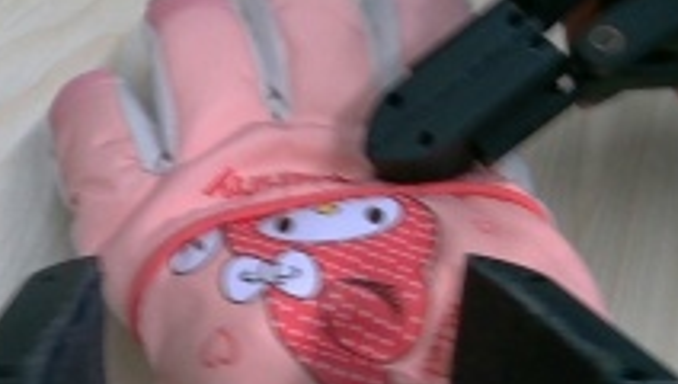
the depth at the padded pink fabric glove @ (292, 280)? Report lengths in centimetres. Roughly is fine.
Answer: 13
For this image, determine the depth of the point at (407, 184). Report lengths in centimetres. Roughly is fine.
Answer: 15
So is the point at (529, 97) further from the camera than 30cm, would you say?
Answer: nope
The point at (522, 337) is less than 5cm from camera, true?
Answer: nope
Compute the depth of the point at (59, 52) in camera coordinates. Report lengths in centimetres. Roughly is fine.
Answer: 22
